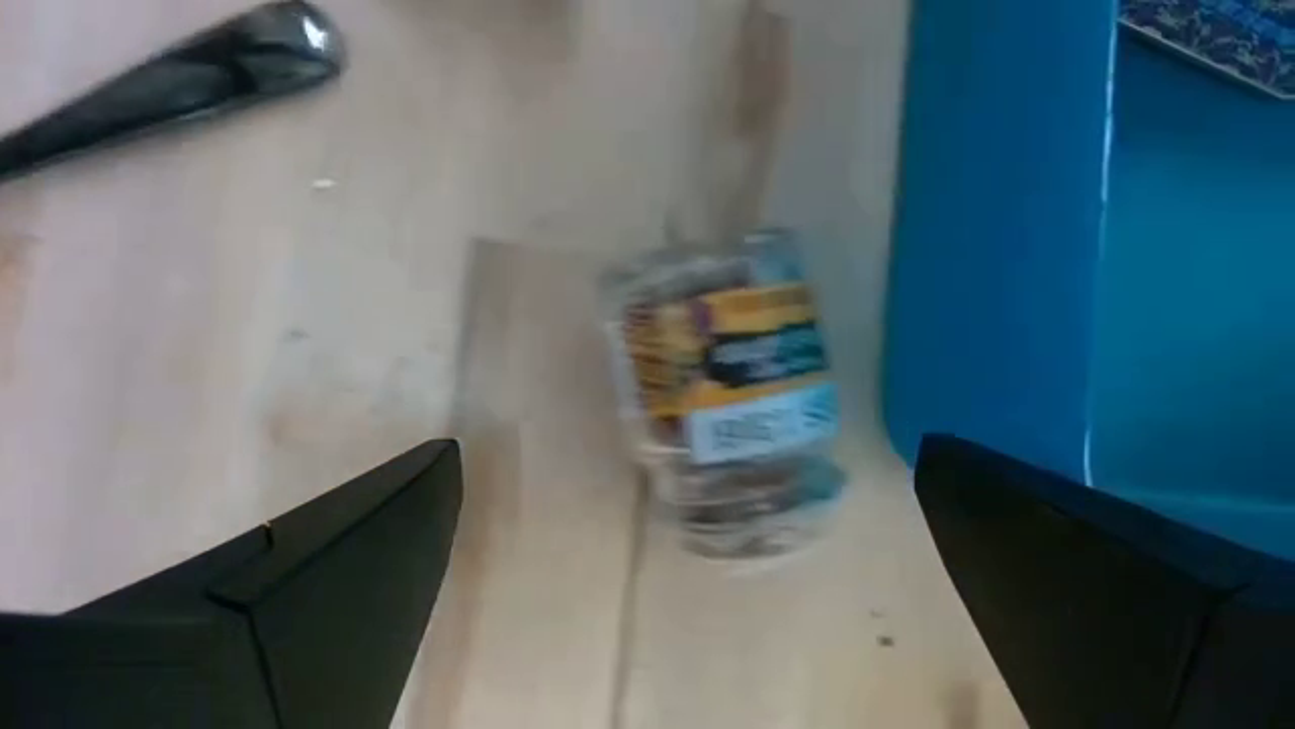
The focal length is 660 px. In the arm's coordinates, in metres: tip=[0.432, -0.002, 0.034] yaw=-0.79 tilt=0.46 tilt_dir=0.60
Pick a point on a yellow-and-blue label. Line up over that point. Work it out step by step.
Yellow-and-blue label: at (729, 406)
Spot straight below the gripper: (705, 471)
Error right in the image ≈ 0.003 m
Error up in the image ≈ 0.011 m
Image right, in the arm's axes = (cos(yaw), sin(yaw)) = (cos(-0.79), sin(-0.79)) = (0.704, -0.710)
Image up, in the arm's axes = (-sin(yaw), cos(yaw)) = (0.710, 0.704)
Move = error right × image right + error up × image up = 0.003 × (0.704, -0.710) + 0.011 × (0.710, 0.704) = (0.010, 0.006) m
Goal = tip + move = (0.432, -0.002) + (0.010, 0.006) = (0.442, 0.004) m
Length of the move = √(0.010² + 0.006²) = 0.012 m
Already lined up (within 0.02 m)? 0.012 < 0.02, so yes
